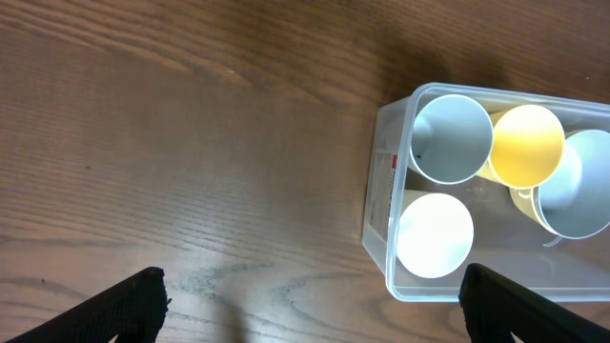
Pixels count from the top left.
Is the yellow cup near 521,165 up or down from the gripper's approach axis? Down.
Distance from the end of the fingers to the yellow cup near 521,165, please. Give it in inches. Around 11.7 inches.
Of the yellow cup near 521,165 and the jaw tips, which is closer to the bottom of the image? The jaw tips.
